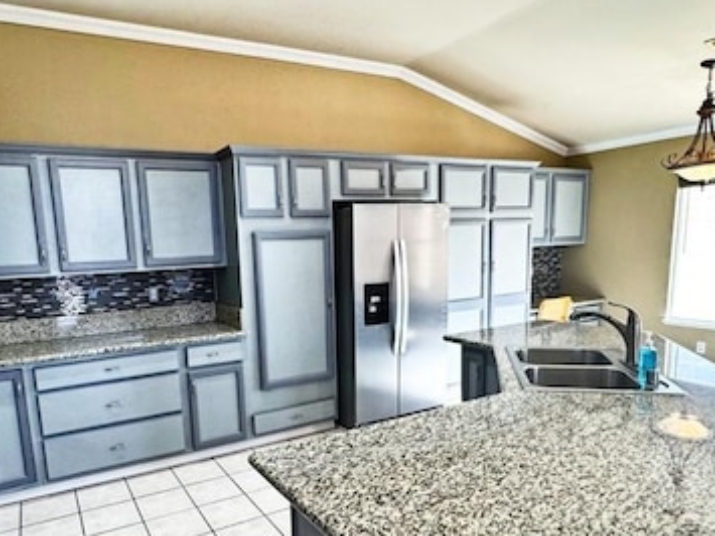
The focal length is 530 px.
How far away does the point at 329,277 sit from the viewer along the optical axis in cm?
381

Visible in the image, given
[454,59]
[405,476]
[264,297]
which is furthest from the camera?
[454,59]

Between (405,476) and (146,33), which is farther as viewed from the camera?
(146,33)

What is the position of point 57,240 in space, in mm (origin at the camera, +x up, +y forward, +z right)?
(152, 3045, -1811)

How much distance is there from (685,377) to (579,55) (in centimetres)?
274

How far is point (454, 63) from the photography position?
178 inches

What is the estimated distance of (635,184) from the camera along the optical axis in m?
5.53

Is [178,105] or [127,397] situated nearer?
[127,397]

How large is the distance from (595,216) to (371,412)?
348cm

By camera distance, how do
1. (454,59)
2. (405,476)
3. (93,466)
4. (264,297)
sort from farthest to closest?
(454,59), (264,297), (93,466), (405,476)

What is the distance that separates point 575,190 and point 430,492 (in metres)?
5.20

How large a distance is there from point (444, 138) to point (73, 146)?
126 inches

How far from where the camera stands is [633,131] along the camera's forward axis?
5.41 meters

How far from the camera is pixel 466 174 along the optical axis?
4.57 metres

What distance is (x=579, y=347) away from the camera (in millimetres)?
2679

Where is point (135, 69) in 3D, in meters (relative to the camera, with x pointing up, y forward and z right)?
(1.30, 3.57, -1.50)

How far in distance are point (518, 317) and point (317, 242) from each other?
2.26 meters

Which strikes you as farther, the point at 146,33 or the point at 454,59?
the point at 454,59

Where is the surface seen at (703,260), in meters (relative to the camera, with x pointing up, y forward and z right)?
(0.01, 5.12, 3.09)

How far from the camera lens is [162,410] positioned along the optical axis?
3163 millimetres

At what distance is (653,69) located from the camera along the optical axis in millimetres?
4141

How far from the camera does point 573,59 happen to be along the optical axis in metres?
4.17

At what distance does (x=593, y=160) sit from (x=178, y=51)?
4.28 metres
